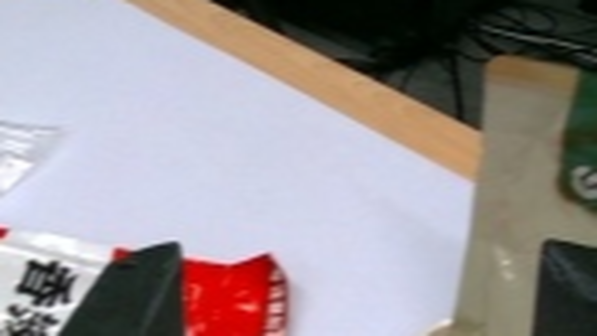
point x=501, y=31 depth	2006 mm.
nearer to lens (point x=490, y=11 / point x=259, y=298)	Point x=259, y=298.
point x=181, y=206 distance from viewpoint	424 mm.
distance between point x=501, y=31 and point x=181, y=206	1748 mm.
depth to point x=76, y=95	512 mm.
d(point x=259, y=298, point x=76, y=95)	236 mm.
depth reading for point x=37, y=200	423 mm.
